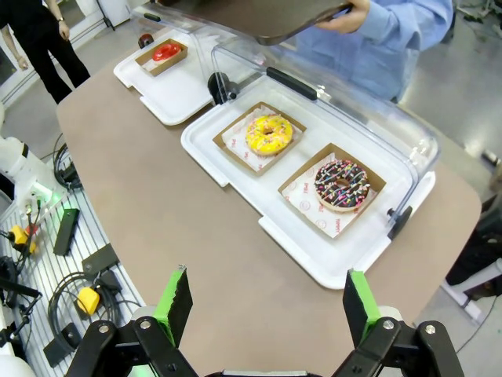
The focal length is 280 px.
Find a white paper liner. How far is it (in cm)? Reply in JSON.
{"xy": [300, 194], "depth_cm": 49.8}
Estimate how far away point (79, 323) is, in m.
0.59
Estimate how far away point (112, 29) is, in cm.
316.4
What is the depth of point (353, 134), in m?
0.54
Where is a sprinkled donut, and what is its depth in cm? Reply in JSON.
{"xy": [342, 184], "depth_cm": 45.6}
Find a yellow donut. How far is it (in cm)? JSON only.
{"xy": [269, 135], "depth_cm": 54.0}
